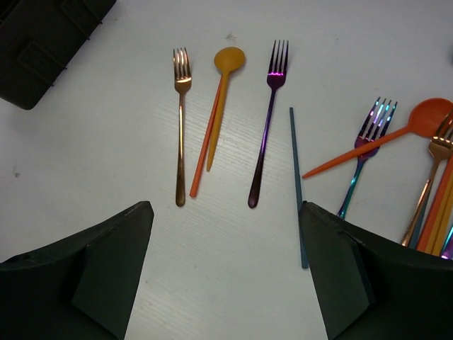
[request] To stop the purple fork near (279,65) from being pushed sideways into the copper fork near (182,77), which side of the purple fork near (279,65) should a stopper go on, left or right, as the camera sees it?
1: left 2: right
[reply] 1
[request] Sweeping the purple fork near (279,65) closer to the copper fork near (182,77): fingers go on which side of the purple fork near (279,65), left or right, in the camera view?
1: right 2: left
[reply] 1
